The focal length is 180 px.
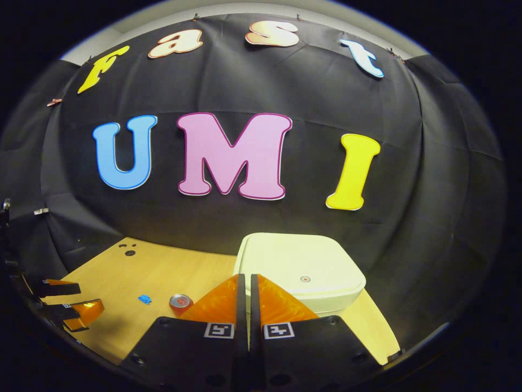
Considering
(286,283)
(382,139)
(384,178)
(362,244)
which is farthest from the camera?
(362,244)

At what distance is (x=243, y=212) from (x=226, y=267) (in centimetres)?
27.7

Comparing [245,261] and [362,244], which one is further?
[362,244]

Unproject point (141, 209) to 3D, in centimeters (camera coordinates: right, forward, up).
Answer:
(-49.3, 60.2, -5.9)

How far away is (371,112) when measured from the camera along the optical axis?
45.2cm

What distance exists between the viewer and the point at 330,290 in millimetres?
188

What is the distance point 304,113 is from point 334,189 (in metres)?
0.294

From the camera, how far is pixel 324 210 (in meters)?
0.590

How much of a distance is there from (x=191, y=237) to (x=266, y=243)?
1.563 ft

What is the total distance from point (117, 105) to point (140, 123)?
0.594 ft

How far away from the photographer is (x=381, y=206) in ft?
1.886

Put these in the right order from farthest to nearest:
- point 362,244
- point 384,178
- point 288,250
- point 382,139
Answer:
point 362,244
point 384,178
point 382,139
point 288,250

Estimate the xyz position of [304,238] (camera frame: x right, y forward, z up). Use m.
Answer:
(0.094, 0.357, -0.103)

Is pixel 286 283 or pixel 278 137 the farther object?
pixel 278 137

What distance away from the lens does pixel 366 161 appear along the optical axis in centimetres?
51.2

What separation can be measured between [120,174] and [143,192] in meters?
0.130

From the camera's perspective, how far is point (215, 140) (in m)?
0.498

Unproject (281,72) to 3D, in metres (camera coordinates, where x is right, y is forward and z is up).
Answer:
(0.074, 0.421, 0.446)

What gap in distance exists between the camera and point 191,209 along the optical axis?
60.0cm

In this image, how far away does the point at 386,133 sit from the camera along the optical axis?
474mm

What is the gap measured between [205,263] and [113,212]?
0.528 meters

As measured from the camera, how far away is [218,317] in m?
0.078

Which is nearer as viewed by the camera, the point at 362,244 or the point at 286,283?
the point at 286,283
